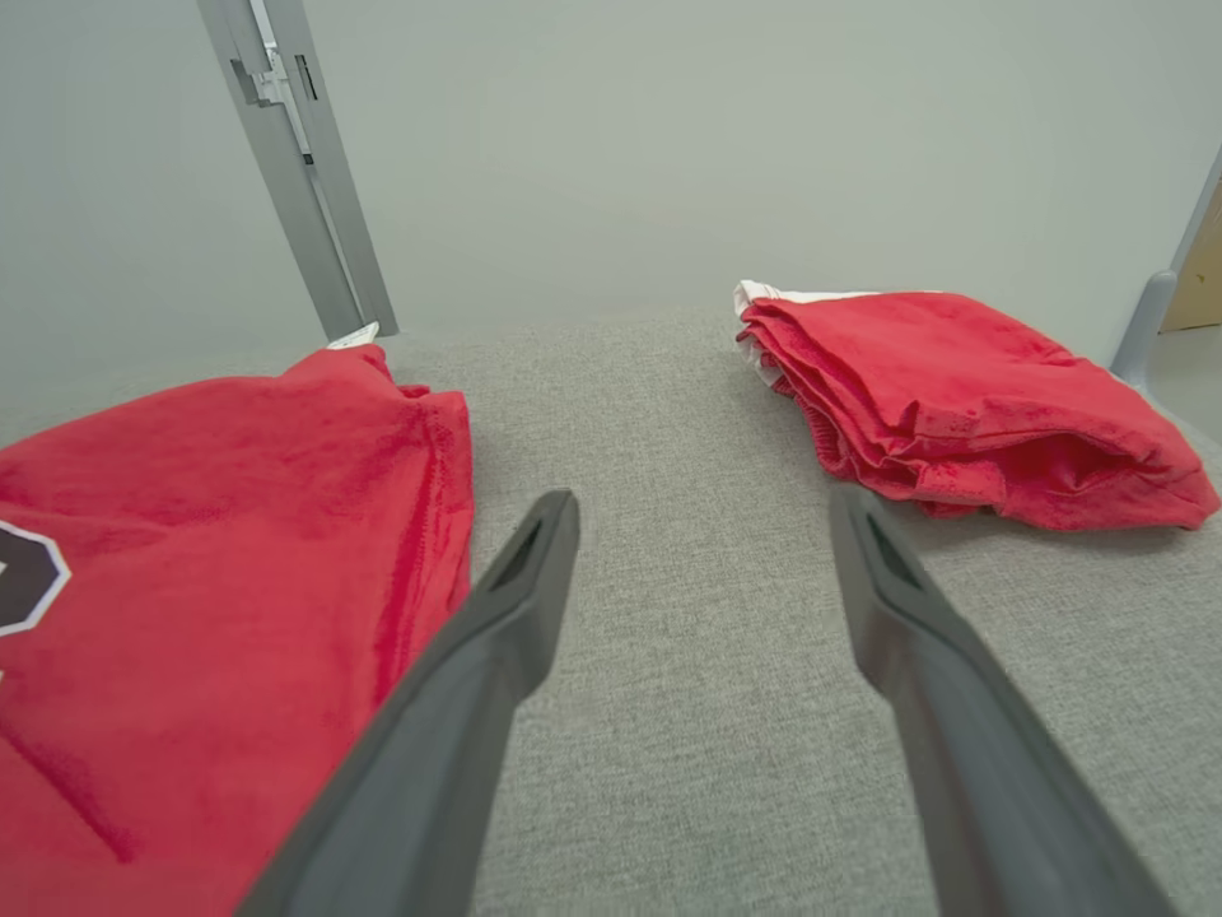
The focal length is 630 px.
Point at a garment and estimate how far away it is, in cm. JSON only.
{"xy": [965, 415], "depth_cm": 20.2}
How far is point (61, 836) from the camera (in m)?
0.148
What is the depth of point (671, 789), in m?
0.164
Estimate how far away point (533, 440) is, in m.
0.280
